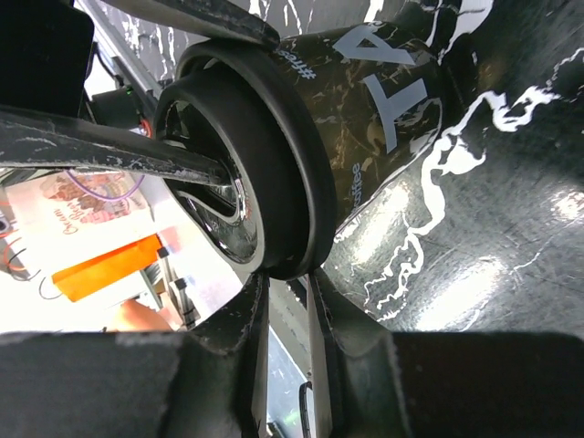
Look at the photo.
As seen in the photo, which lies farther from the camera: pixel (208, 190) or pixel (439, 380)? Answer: Pixel (208, 190), I'd say.
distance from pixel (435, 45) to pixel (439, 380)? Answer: I'd say 16.0 cm.
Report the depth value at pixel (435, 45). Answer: It's 15.4 cm away.
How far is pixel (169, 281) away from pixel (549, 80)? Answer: I'd say 104.8 cm.
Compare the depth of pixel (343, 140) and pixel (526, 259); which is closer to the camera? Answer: I'd say pixel (343, 140).
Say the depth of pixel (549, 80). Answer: It's 12.6 cm away.
